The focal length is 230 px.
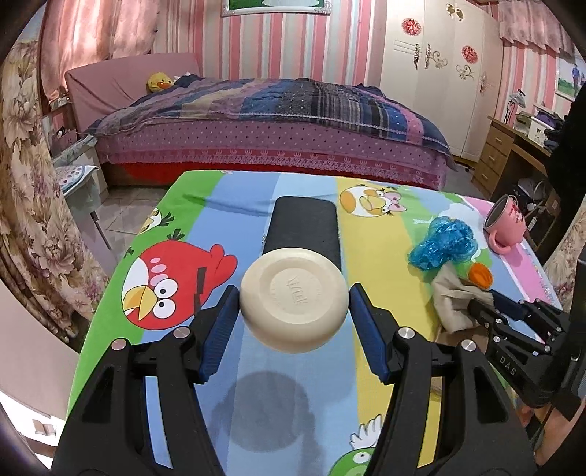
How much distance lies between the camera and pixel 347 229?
0.925ft

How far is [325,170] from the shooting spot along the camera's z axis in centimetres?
101.2

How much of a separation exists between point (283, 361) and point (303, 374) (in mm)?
19

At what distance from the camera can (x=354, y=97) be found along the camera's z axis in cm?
101.2

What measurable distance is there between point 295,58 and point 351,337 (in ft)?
9.68

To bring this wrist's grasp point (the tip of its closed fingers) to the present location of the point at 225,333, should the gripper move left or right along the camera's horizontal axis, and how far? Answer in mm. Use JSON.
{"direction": "left", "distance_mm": 28}

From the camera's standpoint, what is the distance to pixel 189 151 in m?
1.00

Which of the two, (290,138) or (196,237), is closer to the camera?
(196,237)

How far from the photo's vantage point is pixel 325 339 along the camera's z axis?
99 millimetres

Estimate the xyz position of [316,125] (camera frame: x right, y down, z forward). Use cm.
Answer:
(10.2, -46.1, 88.6)

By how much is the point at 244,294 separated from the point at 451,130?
281.1cm

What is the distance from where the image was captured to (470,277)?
22.2 centimetres

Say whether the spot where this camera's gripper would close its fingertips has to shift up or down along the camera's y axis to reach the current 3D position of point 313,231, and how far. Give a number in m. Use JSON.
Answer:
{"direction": "up", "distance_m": 0.037}

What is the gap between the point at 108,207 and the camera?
1094mm

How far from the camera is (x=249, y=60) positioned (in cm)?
217.8

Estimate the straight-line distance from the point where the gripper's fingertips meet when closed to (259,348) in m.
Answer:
0.07

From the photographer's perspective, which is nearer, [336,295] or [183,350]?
[183,350]

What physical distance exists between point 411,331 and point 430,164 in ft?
3.60

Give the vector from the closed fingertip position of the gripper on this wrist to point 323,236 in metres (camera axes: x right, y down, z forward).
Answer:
(0.034, -0.031, 0.118)

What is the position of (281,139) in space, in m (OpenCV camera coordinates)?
(-0.049, -0.414, 0.942)

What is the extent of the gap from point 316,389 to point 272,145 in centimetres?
97.6

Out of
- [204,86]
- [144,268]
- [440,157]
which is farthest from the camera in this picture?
[204,86]

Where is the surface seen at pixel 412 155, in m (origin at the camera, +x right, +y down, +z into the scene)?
(0.554, -0.359, 0.898)

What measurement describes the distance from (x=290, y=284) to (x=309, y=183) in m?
0.26

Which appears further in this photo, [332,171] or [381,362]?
[332,171]

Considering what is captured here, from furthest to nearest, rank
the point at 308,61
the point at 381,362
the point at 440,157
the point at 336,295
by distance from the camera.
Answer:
the point at 308,61
the point at 440,157
the point at 336,295
the point at 381,362

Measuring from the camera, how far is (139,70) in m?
1.28
